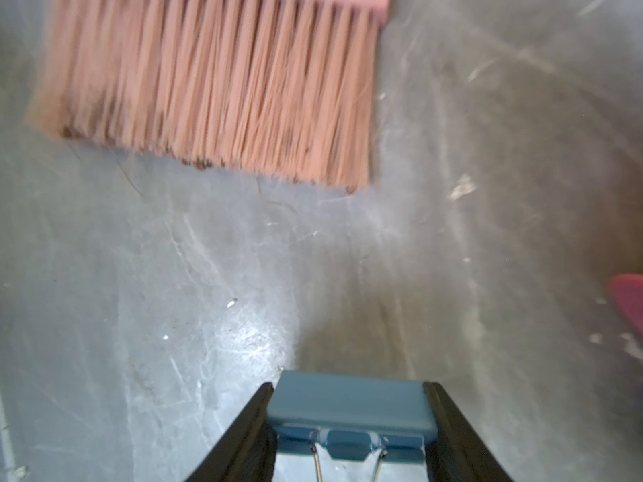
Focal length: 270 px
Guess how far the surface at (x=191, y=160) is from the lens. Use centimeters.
around 10.2 centimeters
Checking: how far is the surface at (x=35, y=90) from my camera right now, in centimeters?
around 11.8 centimeters
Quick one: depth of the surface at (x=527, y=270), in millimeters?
around 104 millimeters
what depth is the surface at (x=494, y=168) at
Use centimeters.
around 10.4 centimeters
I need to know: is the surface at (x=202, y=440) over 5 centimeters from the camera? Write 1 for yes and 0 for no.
1
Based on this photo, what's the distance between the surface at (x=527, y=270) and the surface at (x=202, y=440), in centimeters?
around 15.1 centimeters
